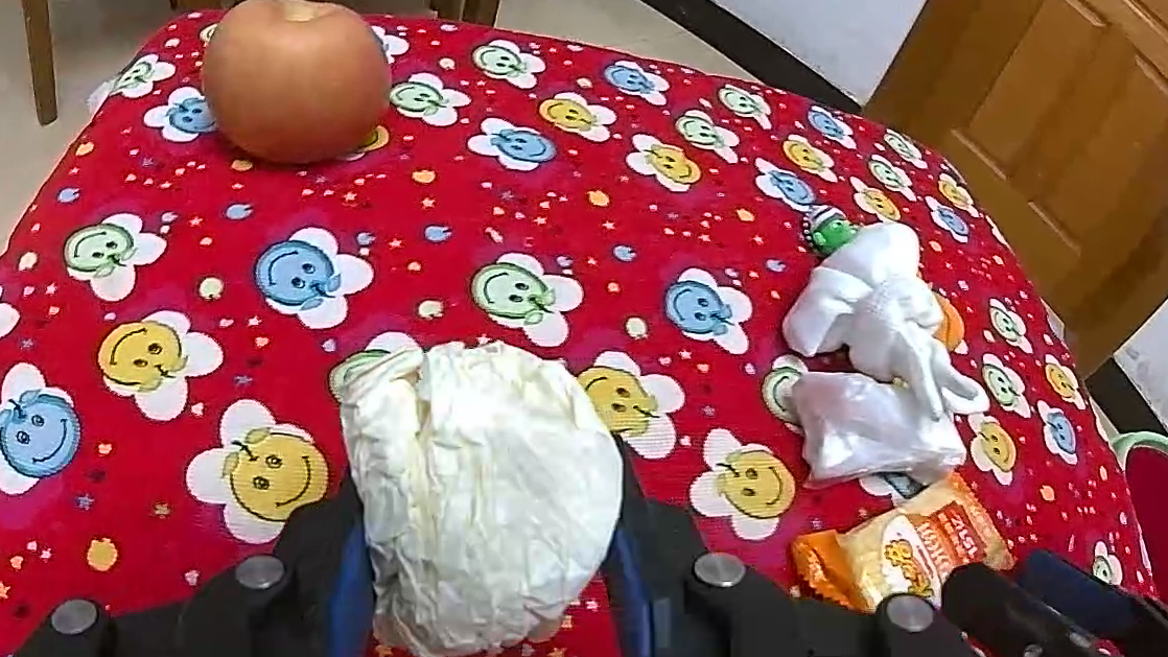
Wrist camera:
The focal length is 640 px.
If a marble started at the wrapper @ [905, 540] and rolled straight toward the left edge of the photo, would it cross the photo's centre line?
Answer:
Yes
In a photo editor, should I drag the apple @ [294, 76] left or right to bring it horizontally closer to the crumpled white paper ball @ [481, 487]?
Answer:
Right
Suppose the photo is turned upside down. Does the apple @ [294, 76] end up nearer the top than the wrapper @ [905, 540]?
Answer:
No
Suppose the crumpled white paper ball @ [481, 487] leans over sideways onto the apple @ [294, 76]. Which side of the crumpled white paper ball @ [481, 487] should be propped, left or right, camera's view?
Answer:
Left
If the apple @ [294, 76] and the crumpled white paper ball @ [481, 487] swapped places, would the apple @ [294, 76] look smaller to the camera afterward?
Answer:
No
